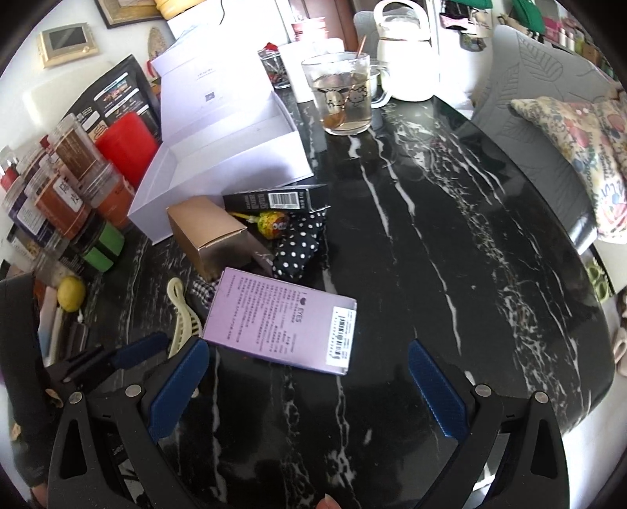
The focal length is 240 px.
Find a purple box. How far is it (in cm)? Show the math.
Position in the image: (282, 325)
Edge pixels: (211, 304), (351, 339)
Size in the image = sqrt((351 - 211)^2 + (339 - 304)^2) = 144 px
Actual size ≈ 9.0 cm
Distance from the camera = focal length * actual size / size in the image = 240 * 9.0 / 144 = 15.0 cm
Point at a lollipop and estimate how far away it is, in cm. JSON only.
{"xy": [272, 225], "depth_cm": 20.0}
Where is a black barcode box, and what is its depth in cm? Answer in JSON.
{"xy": [276, 198], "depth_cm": 18.4}
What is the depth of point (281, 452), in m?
0.12
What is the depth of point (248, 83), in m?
0.33
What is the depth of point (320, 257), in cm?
19.7
